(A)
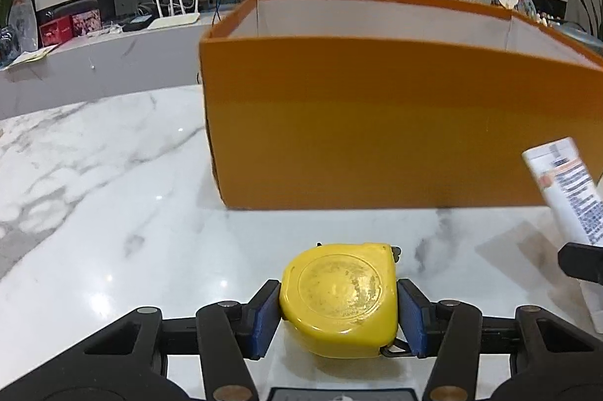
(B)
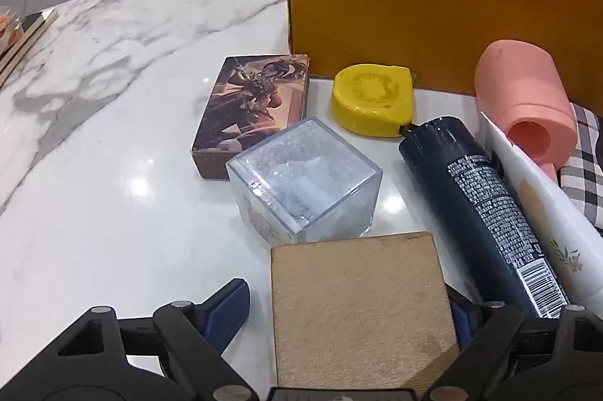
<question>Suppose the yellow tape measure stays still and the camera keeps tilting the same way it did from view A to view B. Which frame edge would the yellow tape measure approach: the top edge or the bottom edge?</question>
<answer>the top edge</answer>
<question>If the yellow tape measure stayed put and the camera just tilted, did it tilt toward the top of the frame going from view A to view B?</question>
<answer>no</answer>
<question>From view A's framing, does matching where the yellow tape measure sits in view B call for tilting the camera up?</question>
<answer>no</answer>
